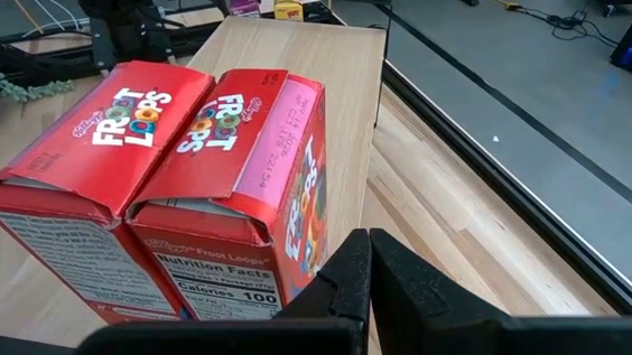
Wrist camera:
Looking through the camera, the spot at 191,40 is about 69.6 cm away.
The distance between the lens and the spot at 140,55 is 63.6 cm.
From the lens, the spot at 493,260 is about 38.6 cm away.
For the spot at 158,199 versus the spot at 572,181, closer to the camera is the spot at 158,199.
